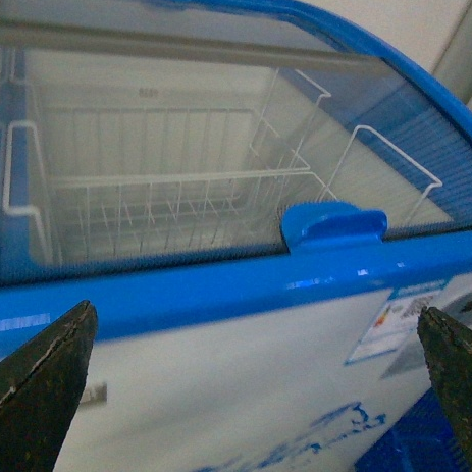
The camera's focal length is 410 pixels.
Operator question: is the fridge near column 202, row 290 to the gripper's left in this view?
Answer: yes
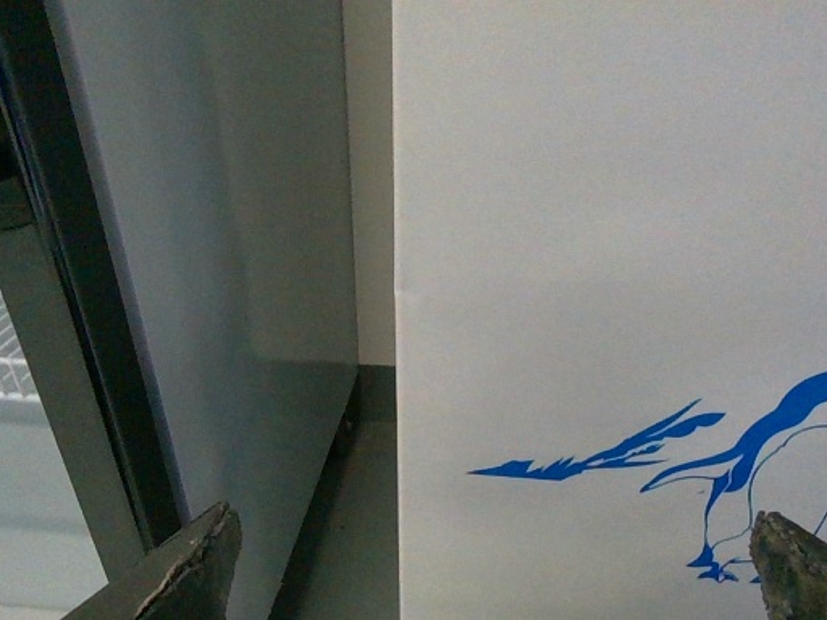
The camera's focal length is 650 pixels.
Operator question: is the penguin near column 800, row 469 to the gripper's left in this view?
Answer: no
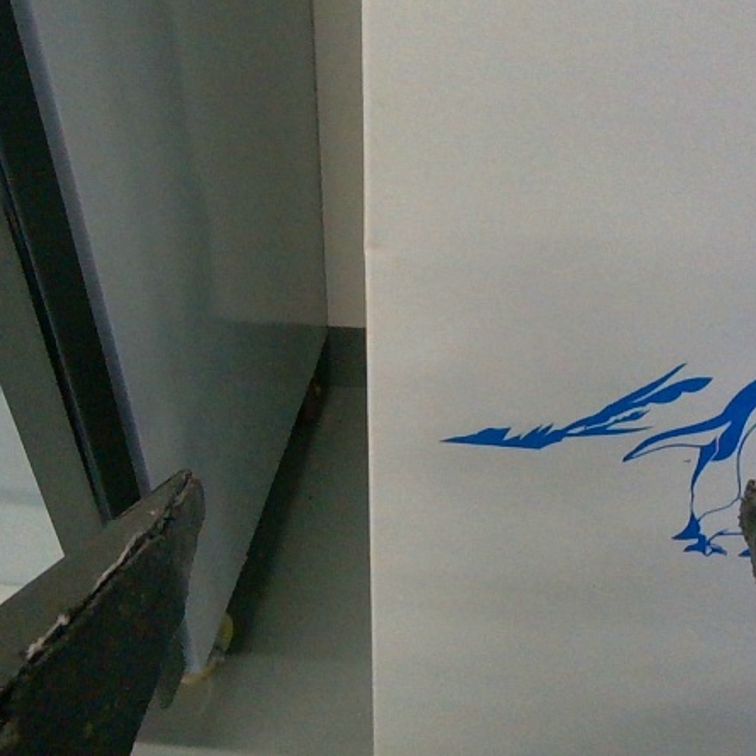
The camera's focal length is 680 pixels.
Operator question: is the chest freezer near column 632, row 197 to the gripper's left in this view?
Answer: no
